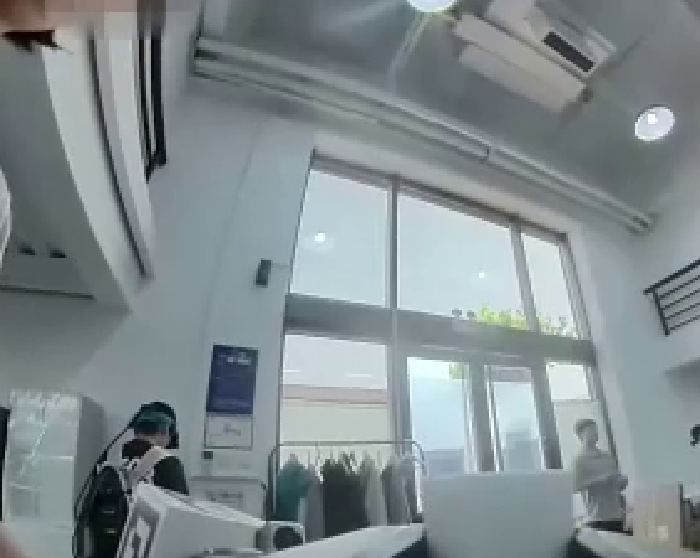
**How much distance separates the camera from the spot at pixel [552, 244] in meters? Number only.**
4.67

**please estimate depth for the spot at pixel [363, 522]
Measure in meters. Number only.**
1.99

**How far into the scene is the spot at pixel [517, 353], counting from the camera in meters? Number only.**
3.51

